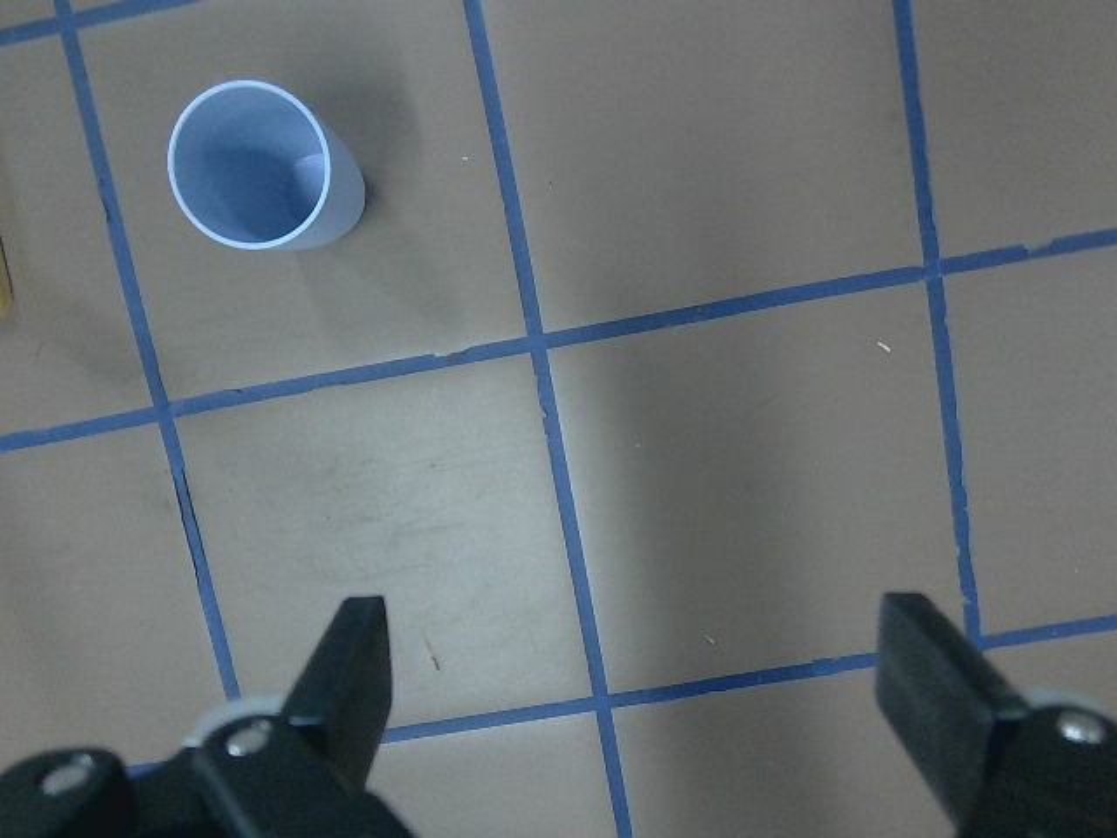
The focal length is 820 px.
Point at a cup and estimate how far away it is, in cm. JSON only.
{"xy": [262, 175], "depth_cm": 47.2}
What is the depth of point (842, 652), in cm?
52.0
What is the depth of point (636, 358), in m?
0.498
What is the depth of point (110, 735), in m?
0.545
